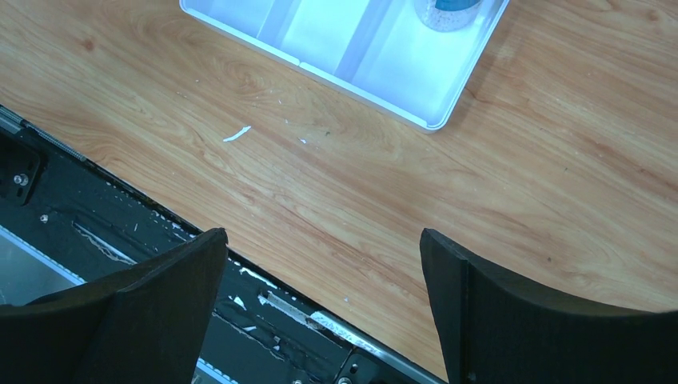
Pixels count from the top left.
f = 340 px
the spot at pixel (138, 354) depth value (cm)	8.3
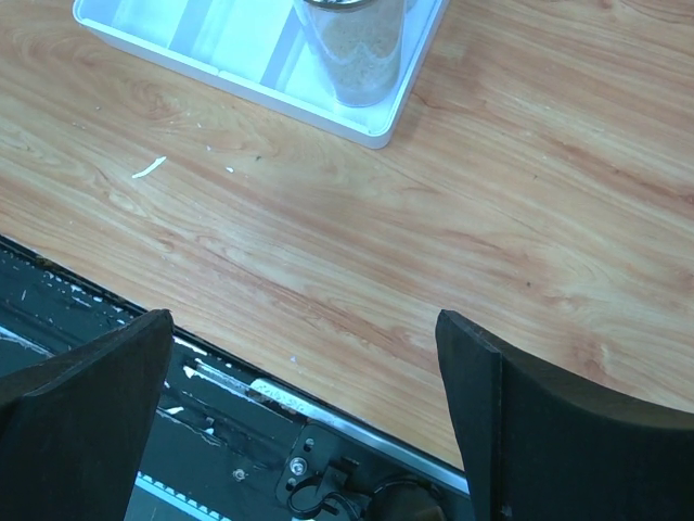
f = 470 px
the spot at pixel (445, 493) depth value (cm)	35.9
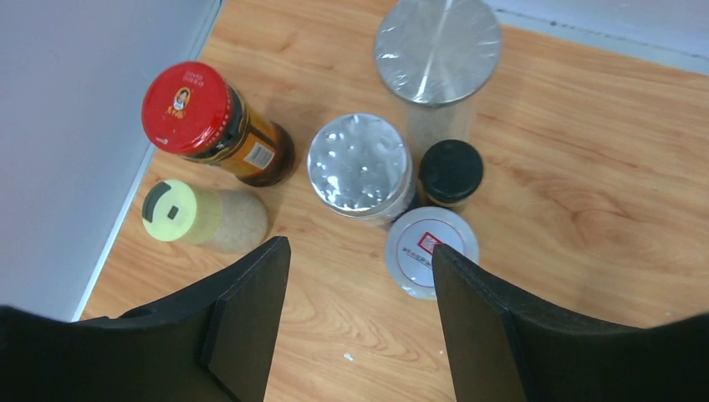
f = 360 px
the spot at pixel (651, 152) depth value (cm)	30.4
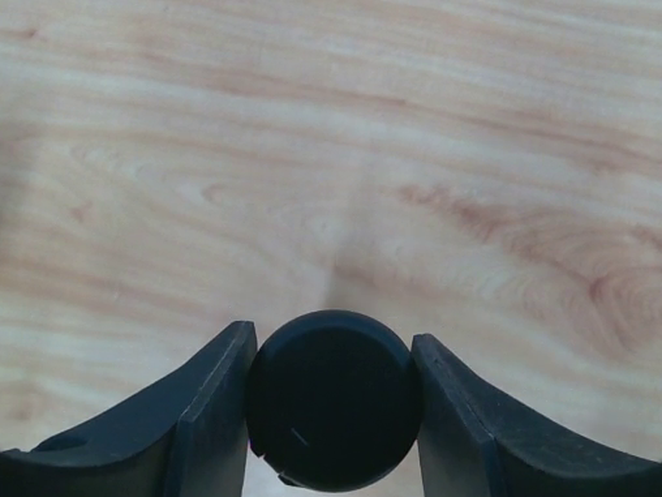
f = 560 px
the spot at pixel (545, 257) depth value (cm)	23.1
